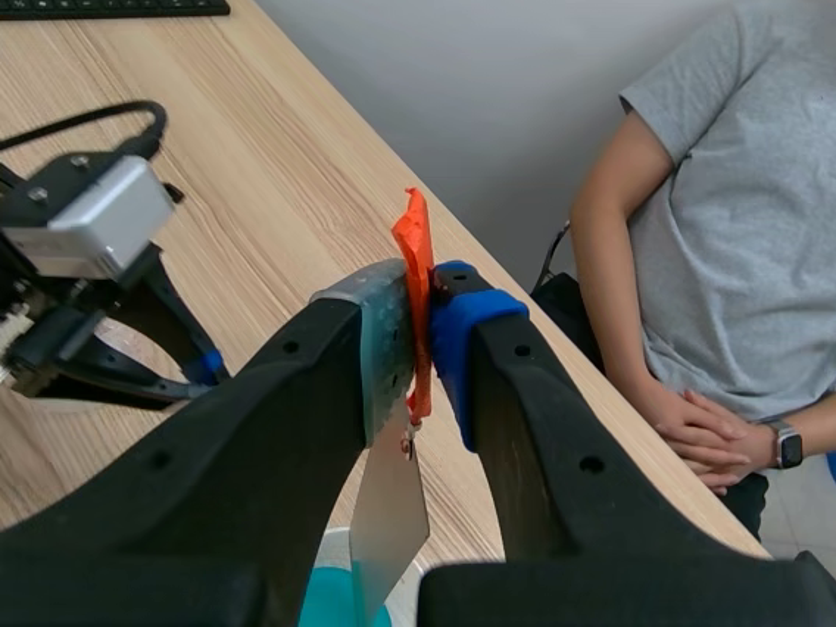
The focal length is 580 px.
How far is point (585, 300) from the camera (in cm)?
80.1
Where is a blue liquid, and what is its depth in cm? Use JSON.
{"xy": [328, 598], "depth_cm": 33.1}
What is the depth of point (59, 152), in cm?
49.0
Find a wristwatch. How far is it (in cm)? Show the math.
Location: (789, 454)
Edges: (781, 420), (793, 467)
Apparent size = sqrt((793 - 781)^2 + (467 - 420)^2) = 49 px
Real size: about 6.0 cm
Depth = focal length * real size / apparent size = 580 * 6.0 / 49 = 71.0 cm
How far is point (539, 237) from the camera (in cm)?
117.8
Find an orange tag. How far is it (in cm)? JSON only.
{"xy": [420, 280], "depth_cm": 12.1}
